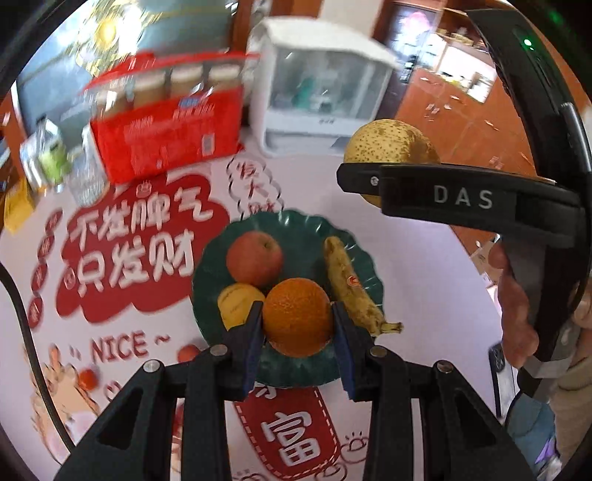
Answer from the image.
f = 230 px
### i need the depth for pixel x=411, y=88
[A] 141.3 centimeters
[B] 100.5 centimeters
A

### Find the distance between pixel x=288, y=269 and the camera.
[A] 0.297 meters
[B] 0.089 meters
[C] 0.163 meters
A

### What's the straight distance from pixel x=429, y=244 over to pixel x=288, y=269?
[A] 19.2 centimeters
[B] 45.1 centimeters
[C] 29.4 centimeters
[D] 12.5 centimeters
C

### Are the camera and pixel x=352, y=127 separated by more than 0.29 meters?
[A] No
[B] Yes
B

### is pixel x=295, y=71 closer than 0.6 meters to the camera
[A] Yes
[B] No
A

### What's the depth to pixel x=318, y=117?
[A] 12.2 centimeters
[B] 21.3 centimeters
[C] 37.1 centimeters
C

